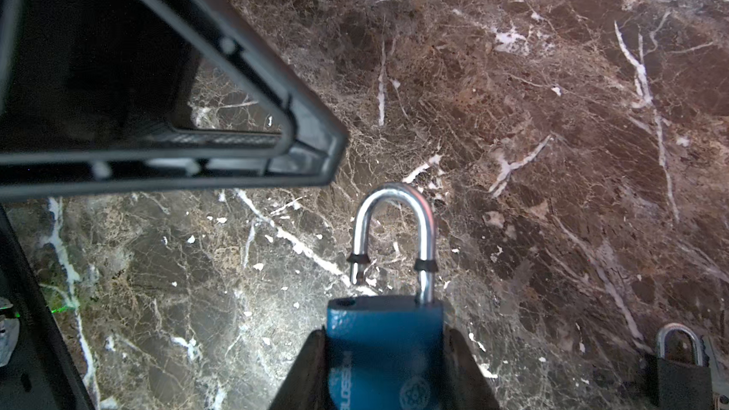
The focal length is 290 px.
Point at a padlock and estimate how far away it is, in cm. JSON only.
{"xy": [385, 333], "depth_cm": 8.6}
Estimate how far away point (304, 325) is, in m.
0.23
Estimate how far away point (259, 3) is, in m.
0.32
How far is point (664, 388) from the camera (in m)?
0.19
